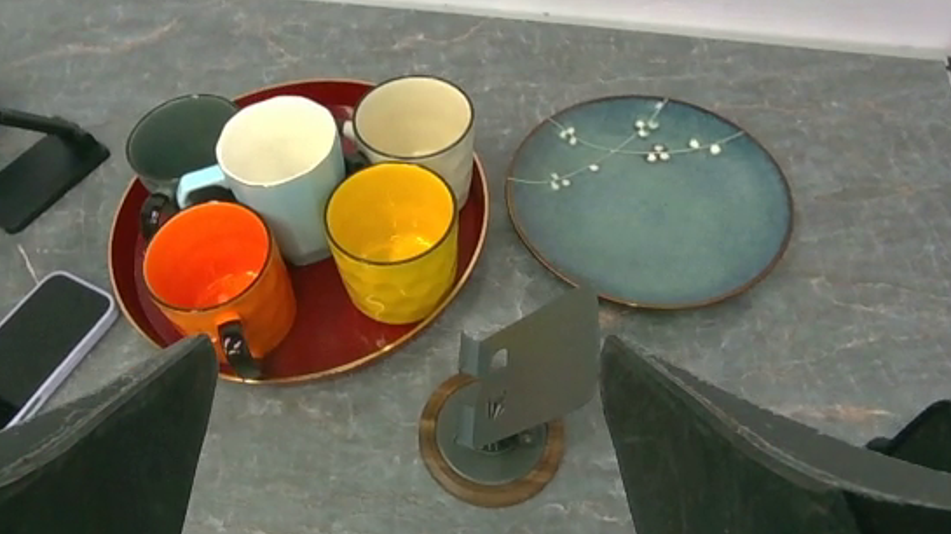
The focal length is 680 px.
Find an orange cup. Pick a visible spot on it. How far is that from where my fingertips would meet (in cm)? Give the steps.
Where the fingertips would meet: pixel (405, 352), depth ≈ 14.9 cm
Orange cup: pixel (217, 276), depth ≈ 51.4 cm
Ahead = object depth − fingertip depth = 51.4 − 14.9 = 36.5 cm
Right of the fingertips ≈ -14.6 cm
Down from the fingertips ≈ -0.6 cm
Total distance = √(ahead² + right² + down²) = √(36.5² + (-14.6)² + (-0.6)²) = 39.3 cm
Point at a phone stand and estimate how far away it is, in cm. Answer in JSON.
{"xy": [61, 159], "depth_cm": 62.5}
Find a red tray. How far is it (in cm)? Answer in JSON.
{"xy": [334, 341], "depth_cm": 49.1}
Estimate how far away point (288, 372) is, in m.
0.48
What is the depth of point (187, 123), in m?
0.54
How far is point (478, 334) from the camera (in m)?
0.49
